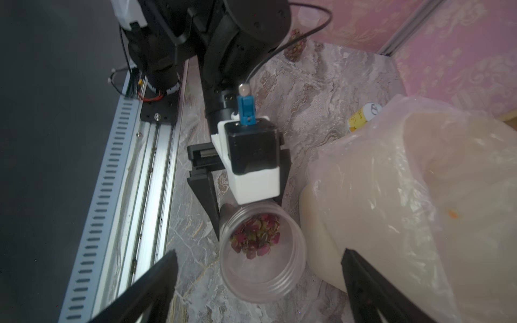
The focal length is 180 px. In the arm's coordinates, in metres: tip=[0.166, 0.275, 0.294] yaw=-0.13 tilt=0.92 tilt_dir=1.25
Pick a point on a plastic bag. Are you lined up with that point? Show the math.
Plastic bag: at (413, 183)
Going straight down, the gripper lands at: (222, 252)
Error right in the picture: about 0.132 m
Error up in the picture: about 0.053 m
Picture right, in the arm's axes = (cos(yaw), sin(yaw)) = (cos(-0.13), sin(-0.13)) = (0.992, -0.130)
Picture up, in the arm's axes = (-sin(yaw), cos(yaw)) = (0.130, 0.992)
Move = error right * picture right + error up * picture up = 0.132 * (0.992, -0.130) + 0.053 * (0.130, 0.992) = (0.138, 0.035) m
New position = tip + move = (0.166, 0.275) + (0.138, 0.035) = (0.304, 0.310) m
Distance to move = sqrt(0.138^2 + 0.035^2) = 0.142 m
Lined up (within 0.02 m)? 0.142 >= 0.02, so no
